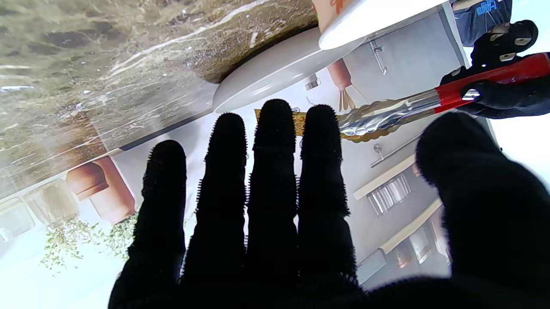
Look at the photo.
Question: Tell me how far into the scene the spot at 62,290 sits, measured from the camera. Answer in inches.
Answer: 21.1

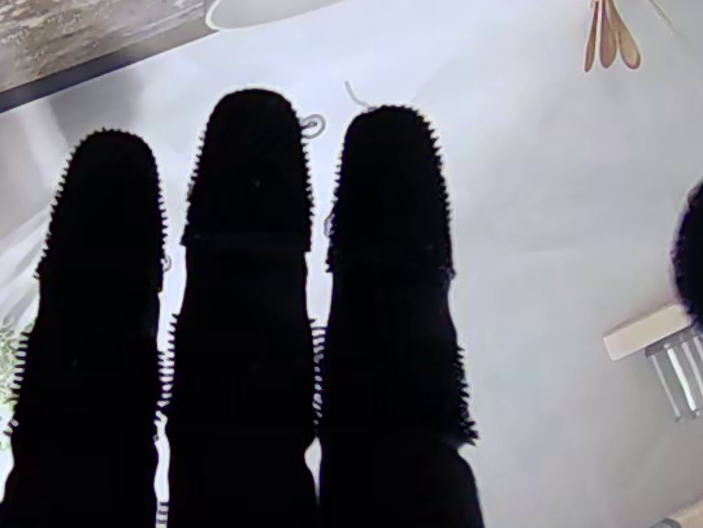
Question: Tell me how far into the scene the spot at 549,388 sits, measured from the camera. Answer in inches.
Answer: 29.7

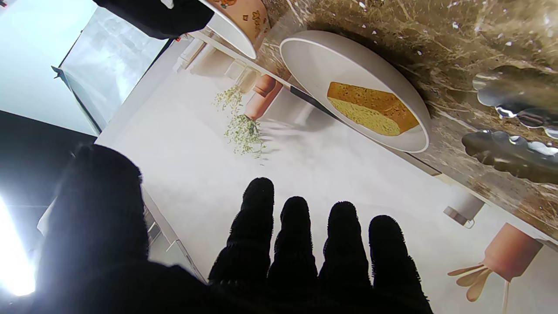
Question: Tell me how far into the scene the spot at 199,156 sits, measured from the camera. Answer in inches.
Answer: 34.7

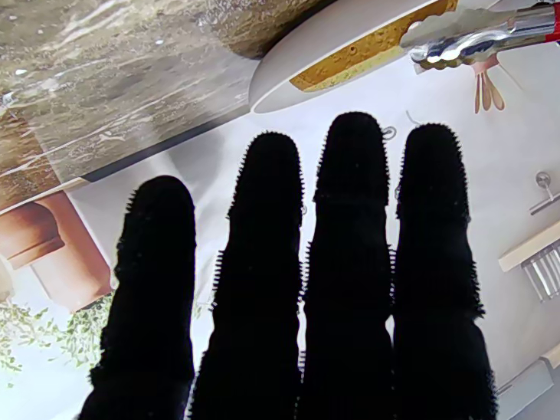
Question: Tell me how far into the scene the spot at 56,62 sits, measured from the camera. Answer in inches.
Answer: 7.9

